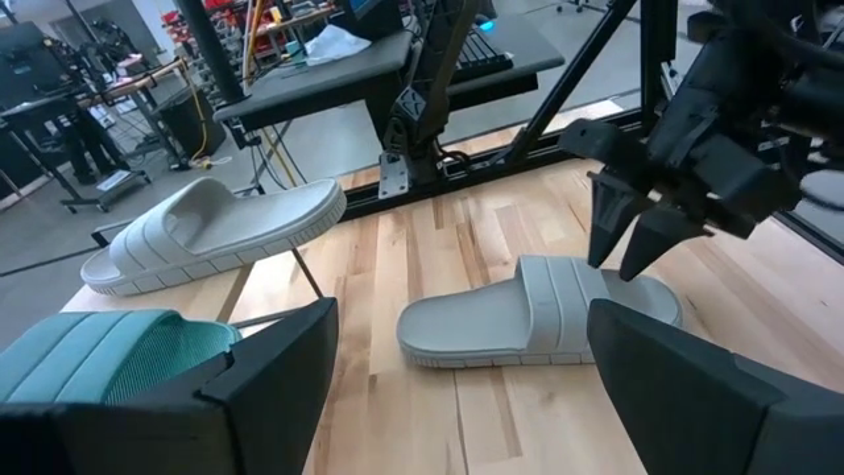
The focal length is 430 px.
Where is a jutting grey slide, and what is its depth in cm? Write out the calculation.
Position in the image: (206, 231)
Opposite edges: (84, 264), (339, 186)
Span in pixels = √((339 - 84)² + (264 - 186)²) = 267 px
True span ≈ 25.2 cm
Distance from the camera = focal length · true span / span in pixels = 430 · 25.2 / 267 = 40.6 cm
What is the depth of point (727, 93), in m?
0.30
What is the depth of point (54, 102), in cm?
341.5
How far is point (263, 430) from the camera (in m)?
0.07
